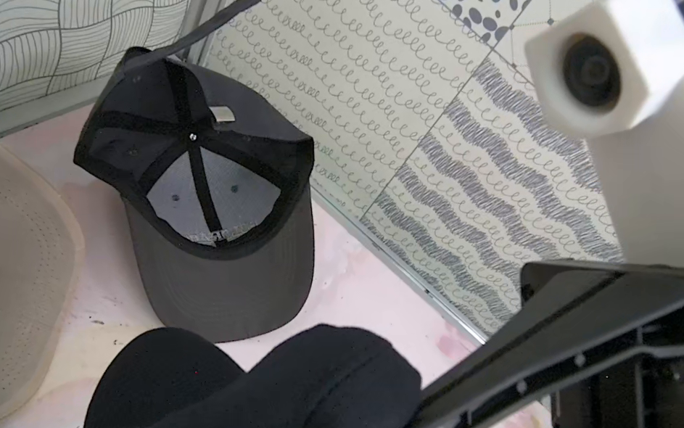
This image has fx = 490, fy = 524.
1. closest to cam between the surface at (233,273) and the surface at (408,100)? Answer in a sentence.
It looks like the surface at (233,273) is nearer.
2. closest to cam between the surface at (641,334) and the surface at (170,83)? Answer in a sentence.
It looks like the surface at (641,334) is nearer.
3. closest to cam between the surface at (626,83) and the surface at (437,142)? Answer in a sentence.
It looks like the surface at (626,83) is nearer.
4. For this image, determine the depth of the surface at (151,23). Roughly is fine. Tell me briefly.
Roughly 64 cm from the viewpoint.
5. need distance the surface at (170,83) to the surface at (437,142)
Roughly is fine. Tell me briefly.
Around 33 cm, point to point.
